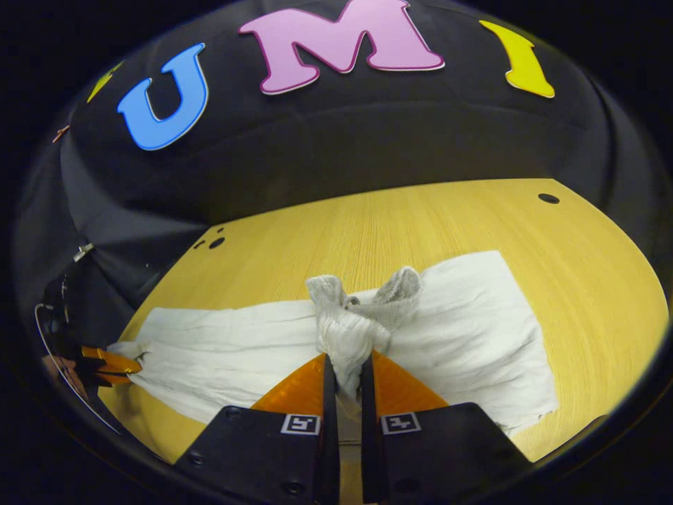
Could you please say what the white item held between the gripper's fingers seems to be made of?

Soft woven fabric

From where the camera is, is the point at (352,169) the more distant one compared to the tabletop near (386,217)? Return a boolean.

True

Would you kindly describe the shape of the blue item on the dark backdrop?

It is shaped like a capital letter U.

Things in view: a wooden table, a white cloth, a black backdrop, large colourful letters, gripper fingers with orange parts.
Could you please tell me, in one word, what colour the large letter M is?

Pink

